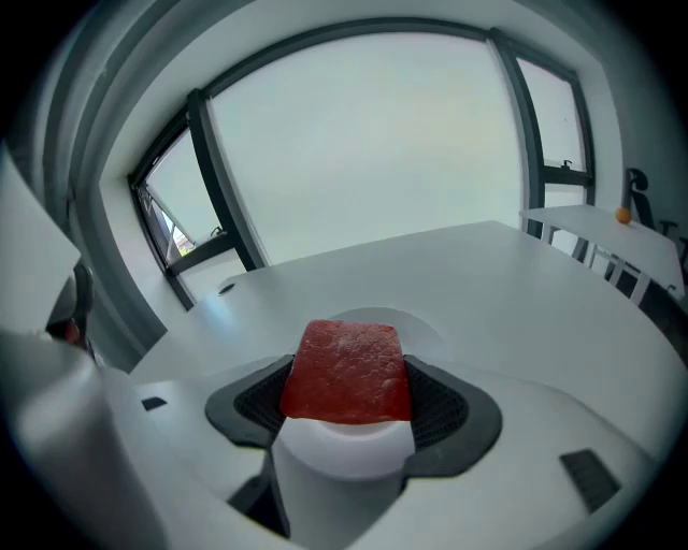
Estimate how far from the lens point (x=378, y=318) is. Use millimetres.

183 millimetres.

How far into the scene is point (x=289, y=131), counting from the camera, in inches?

22.9 inches.

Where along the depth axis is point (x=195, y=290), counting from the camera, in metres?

1.119 metres.

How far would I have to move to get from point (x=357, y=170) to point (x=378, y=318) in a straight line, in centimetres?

70.7 centimetres.

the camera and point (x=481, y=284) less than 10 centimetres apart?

No.

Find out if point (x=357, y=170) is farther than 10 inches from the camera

Yes.

